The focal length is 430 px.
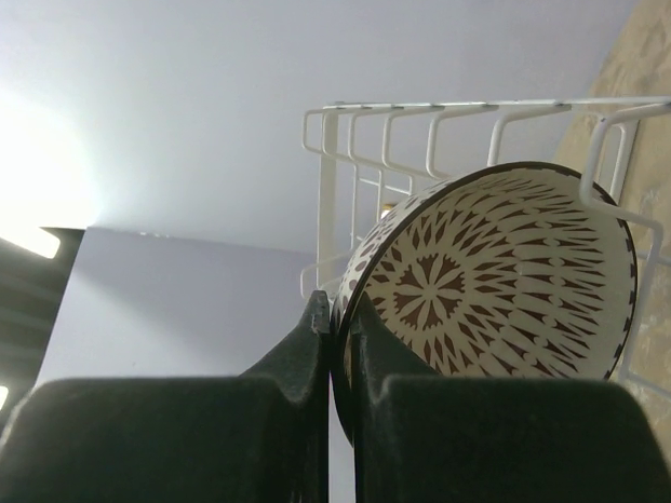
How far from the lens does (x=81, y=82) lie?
0.48 m

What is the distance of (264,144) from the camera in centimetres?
53.9

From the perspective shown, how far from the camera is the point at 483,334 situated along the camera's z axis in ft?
0.56

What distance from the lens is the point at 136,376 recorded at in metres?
0.90

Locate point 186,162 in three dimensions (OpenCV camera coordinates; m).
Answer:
(-0.215, -0.128, 0.616)

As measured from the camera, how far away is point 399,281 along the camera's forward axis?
0.16m

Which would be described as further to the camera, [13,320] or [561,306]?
[13,320]

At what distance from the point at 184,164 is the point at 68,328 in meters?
0.60

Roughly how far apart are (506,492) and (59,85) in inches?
23.70

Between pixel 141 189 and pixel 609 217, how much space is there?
2.419 ft

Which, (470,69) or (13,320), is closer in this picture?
(470,69)

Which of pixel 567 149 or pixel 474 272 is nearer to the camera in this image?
pixel 474 272

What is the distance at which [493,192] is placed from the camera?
146 mm

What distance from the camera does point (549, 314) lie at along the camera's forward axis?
0.544 feet

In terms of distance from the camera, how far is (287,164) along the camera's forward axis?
0.58m

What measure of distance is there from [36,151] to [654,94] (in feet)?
2.53

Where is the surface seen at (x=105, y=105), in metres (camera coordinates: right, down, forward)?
(-0.277, -0.176, 0.514)
